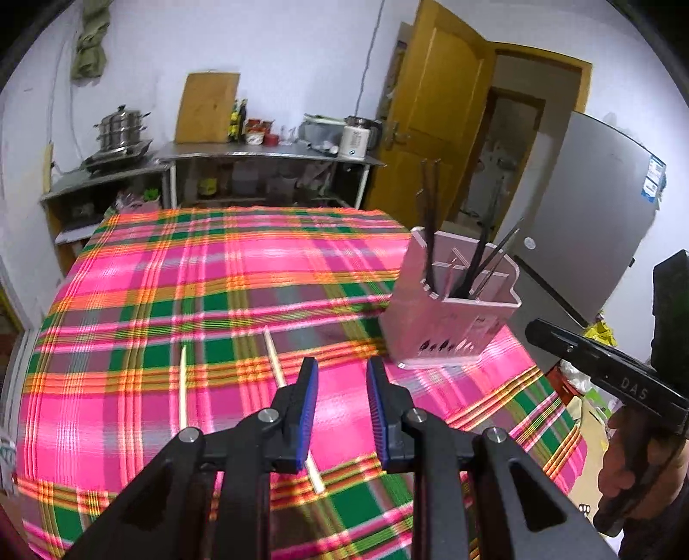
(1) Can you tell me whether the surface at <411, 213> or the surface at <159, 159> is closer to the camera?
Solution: surface at <159, 159>
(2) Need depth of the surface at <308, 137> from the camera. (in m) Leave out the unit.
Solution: 1.36
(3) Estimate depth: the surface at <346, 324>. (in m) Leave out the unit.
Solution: 0.34
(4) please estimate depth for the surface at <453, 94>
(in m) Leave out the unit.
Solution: 1.26
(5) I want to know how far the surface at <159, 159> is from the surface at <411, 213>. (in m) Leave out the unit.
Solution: 1.64
